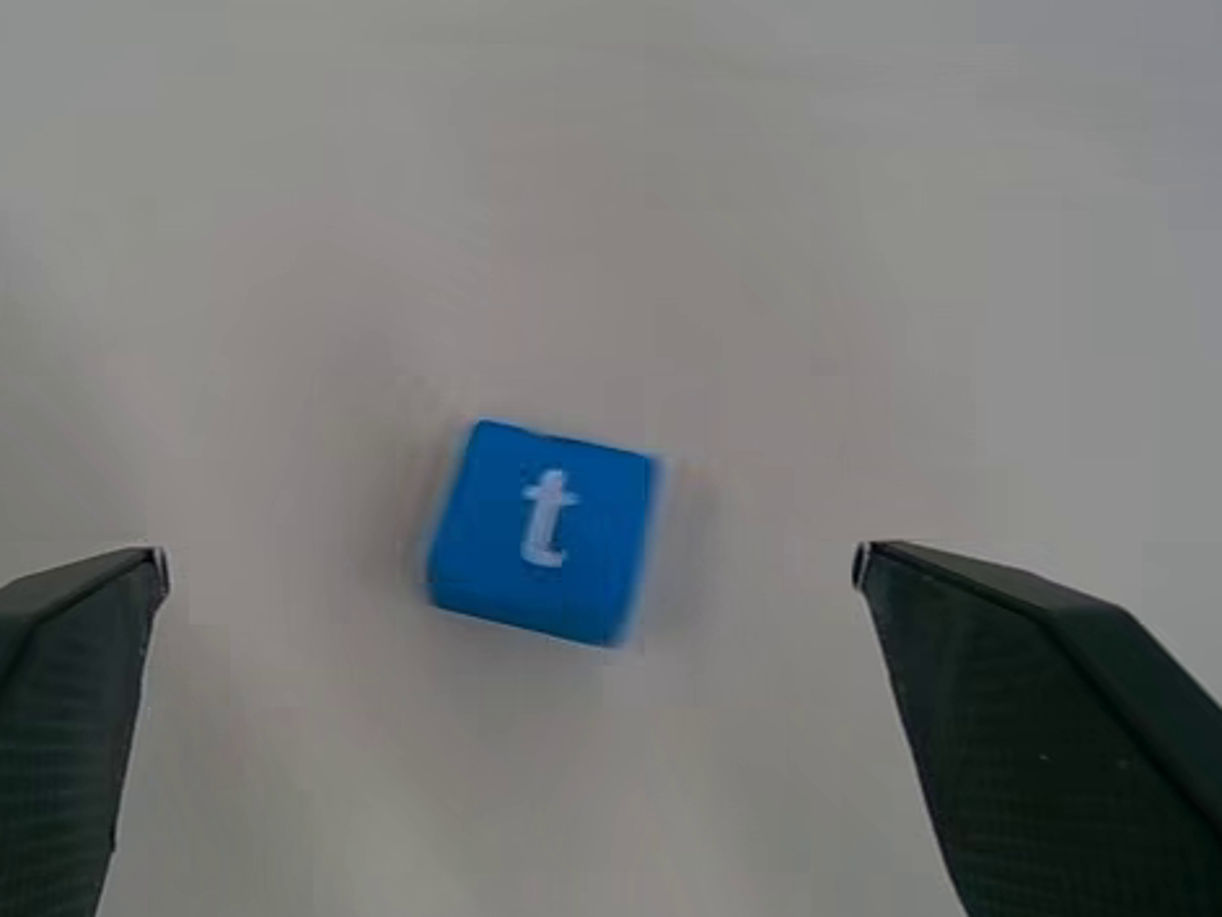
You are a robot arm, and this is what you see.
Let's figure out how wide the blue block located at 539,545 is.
around 33 mm
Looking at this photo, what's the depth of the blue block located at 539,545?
around 163 mm
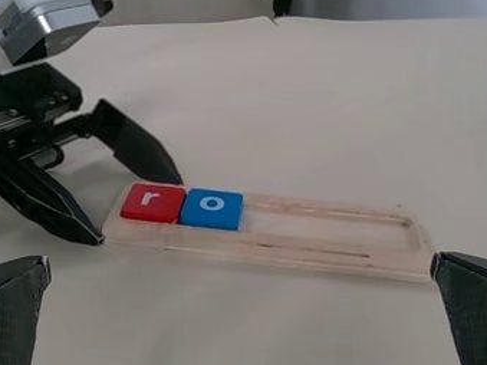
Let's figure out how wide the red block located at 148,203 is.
around 34 mm
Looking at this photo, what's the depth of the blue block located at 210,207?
around 328 mm
